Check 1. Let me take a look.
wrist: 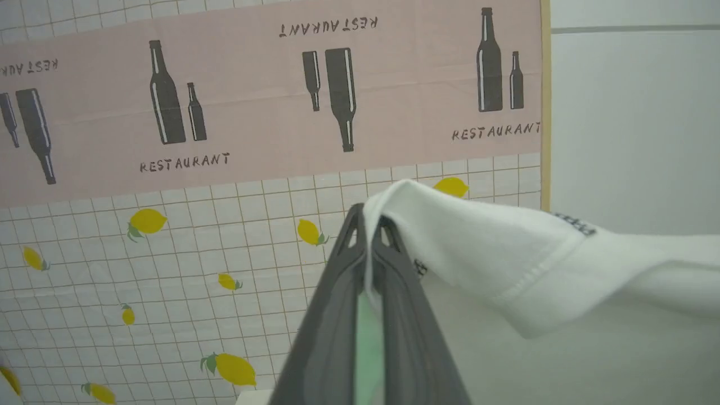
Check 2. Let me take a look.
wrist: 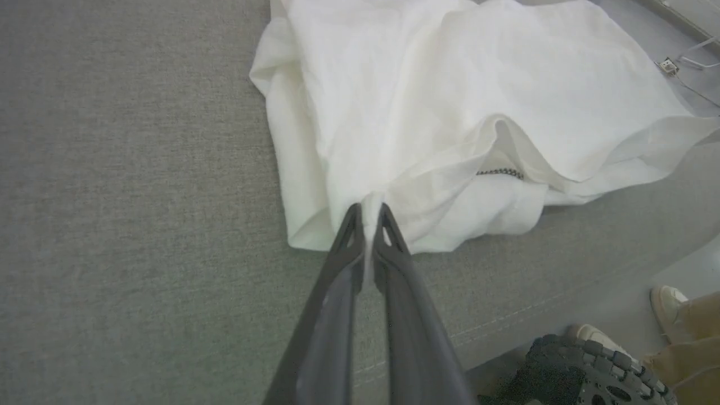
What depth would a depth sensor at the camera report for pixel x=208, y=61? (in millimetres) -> roughly 166 mm
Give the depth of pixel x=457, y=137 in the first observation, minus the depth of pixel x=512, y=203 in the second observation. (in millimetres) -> 352 mm
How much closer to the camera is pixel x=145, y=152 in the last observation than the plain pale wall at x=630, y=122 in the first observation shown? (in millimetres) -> 563 mm
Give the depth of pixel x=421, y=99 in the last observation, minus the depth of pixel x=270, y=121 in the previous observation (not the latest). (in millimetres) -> -343 mm
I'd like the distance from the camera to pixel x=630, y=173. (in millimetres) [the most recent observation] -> roughly 220 mm
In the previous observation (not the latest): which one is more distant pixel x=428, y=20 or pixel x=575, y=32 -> pixel x=575, y=32
